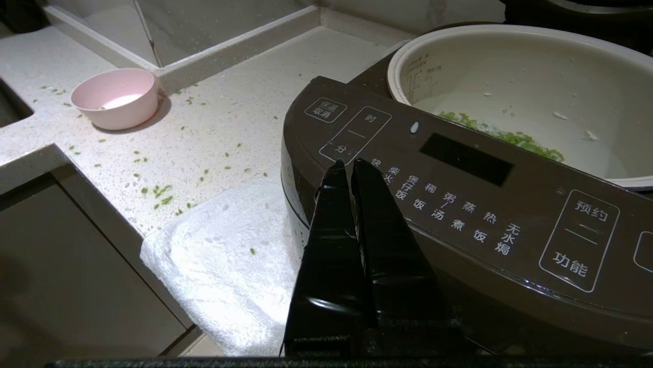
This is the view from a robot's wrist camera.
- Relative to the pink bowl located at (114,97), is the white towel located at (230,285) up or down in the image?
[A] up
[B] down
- B
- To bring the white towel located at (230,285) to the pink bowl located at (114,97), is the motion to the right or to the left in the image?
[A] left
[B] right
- A
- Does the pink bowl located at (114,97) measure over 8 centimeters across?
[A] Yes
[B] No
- A
